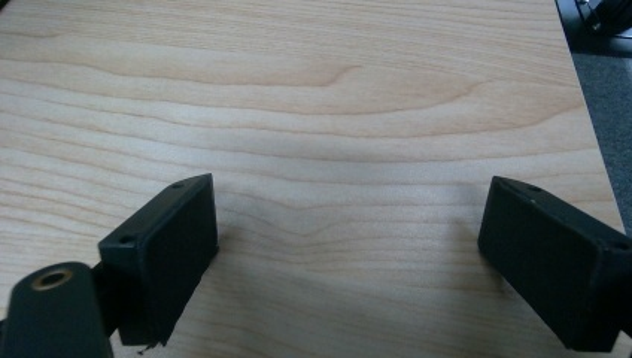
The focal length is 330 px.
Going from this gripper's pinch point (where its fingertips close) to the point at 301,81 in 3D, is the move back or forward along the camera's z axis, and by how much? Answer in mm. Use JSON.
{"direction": "forward", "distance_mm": 19}

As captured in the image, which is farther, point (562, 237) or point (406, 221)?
point (406, 221)

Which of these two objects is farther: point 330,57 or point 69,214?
point 330,57

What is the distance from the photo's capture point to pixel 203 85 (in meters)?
0.131

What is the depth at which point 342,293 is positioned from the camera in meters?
0.094

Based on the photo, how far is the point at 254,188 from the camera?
0.110m

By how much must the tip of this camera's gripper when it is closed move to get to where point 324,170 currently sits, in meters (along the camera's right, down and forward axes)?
(-0.006, -0.009, 0.000)

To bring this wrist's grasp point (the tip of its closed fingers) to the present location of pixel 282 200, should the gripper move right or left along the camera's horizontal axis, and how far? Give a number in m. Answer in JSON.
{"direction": "left", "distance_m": 0.020}

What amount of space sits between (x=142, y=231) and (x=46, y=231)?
0.226 feet

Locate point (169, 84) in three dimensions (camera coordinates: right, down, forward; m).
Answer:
(-0.060, -0.039, 0.132)

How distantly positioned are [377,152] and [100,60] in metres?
0.125

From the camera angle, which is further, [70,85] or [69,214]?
[70,85]

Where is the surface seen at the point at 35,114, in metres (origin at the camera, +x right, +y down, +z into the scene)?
(-0.109, -0.025, 0.125)

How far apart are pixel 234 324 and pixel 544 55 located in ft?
0.524

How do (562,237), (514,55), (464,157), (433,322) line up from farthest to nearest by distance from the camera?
(514,55) → (464,157) → (433,322) → (562,237)

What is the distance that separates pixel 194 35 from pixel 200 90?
0.034 m

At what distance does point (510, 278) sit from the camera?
0.078 metres

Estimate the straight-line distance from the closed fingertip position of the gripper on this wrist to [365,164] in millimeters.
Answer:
14

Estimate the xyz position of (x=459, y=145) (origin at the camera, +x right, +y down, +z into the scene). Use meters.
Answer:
(0.052, -0.012, 0.117)

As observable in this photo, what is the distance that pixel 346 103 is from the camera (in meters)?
0.126

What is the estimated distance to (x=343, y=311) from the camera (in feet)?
0.300

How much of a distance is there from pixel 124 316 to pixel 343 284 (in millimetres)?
56

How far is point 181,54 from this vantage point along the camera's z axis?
14.0cm

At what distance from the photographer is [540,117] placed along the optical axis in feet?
0.402

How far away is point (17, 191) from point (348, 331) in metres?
0.119

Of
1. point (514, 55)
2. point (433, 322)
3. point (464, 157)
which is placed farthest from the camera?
point (514, 55)

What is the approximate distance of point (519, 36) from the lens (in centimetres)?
14.3
